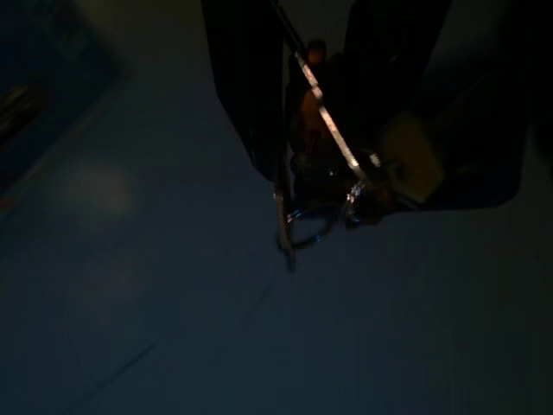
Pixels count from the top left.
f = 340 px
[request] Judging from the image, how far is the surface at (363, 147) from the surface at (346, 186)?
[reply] 1 cm.
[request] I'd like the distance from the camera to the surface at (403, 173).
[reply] 8 cm.
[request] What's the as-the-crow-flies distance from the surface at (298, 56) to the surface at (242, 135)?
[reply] 2 cm.
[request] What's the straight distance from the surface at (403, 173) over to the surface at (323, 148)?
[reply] 2 cm.
